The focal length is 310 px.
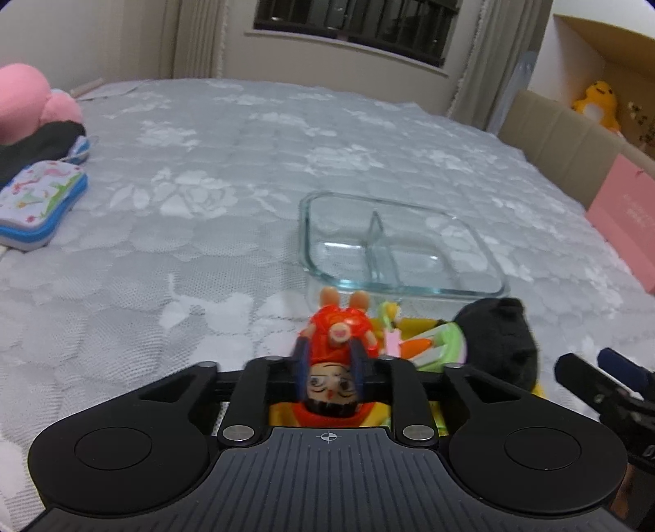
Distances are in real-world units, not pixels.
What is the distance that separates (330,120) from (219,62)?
146.3 centimetres

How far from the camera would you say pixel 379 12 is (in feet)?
5.11

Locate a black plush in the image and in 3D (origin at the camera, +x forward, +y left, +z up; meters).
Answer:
(497, 335), at (0.173, -0.109, -0.042)

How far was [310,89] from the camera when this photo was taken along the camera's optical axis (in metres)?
1.04

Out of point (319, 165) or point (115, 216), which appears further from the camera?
point (319, 165)

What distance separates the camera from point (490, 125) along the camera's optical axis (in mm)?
1859

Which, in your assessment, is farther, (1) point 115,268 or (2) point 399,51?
(2) point 399,51

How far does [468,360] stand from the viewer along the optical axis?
0.17m

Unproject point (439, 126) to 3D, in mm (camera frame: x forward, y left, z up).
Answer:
(1008, -420, 542)

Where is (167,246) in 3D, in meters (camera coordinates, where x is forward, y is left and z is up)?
(0.275, 0.160, 0.024)

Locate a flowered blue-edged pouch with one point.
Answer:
(37, 201)

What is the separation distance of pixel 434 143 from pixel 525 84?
5.149 ft

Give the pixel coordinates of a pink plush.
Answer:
(29, 102)

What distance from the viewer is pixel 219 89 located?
86.6 cm

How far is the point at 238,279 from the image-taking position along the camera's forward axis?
26.2cm

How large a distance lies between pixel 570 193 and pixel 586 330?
2.958 ft

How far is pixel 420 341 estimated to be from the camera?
18.0 cm

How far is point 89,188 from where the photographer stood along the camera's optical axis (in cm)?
32.3

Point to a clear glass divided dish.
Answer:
(323, 269)

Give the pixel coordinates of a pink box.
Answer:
(626, 221)

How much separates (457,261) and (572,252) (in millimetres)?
366

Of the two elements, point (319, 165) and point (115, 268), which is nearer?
point (115, 268)

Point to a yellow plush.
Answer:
[595,104]
